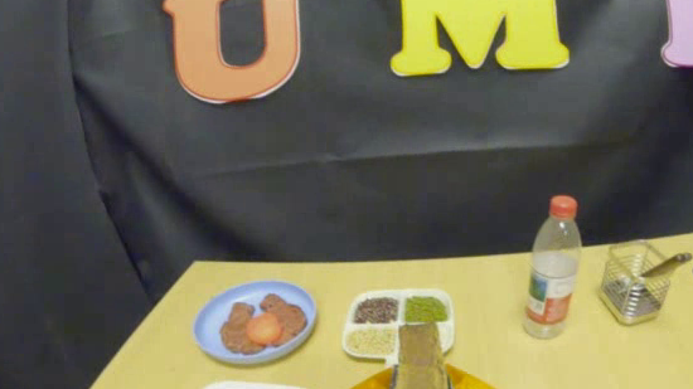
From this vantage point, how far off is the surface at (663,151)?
I'd estimate 70.2 cm.
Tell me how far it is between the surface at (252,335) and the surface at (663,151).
Approximately 92.8 cm.
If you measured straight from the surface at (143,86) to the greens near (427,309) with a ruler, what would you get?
Somewhere around 78.4 cm.
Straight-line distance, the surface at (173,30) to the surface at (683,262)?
Straight line: 103.0 cm.
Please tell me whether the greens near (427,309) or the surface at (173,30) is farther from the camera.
the surface at (173,30)
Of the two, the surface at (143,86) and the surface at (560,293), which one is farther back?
The surface at (143,86), it's more distant.
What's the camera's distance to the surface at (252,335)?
It's about 56.0 cm away.
